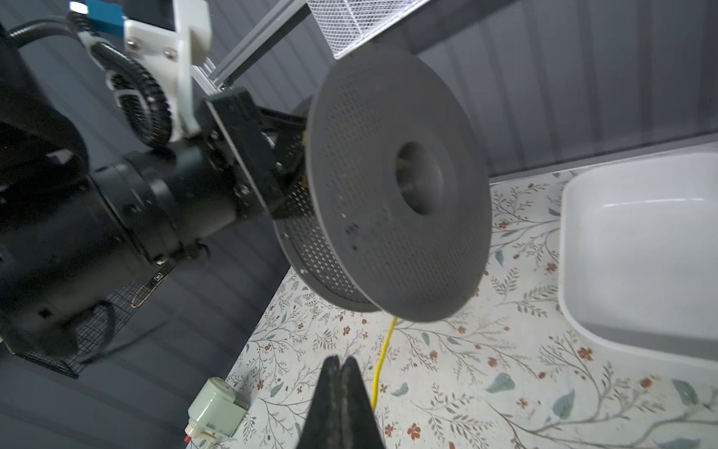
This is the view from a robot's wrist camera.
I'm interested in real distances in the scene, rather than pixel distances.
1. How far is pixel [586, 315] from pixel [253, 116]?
Just about 410 millimeters.
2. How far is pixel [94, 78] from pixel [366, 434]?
Just about 771 millimeters.
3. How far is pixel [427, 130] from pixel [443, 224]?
Just about 73 millimeters.
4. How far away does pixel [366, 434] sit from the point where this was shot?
Maybe 65 millimeters.
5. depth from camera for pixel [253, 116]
Somewhere near 151 millimeters.
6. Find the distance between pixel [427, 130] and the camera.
229 millimeters.
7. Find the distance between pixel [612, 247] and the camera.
386 millimeters from the camera.
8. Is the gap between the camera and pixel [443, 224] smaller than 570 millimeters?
yes
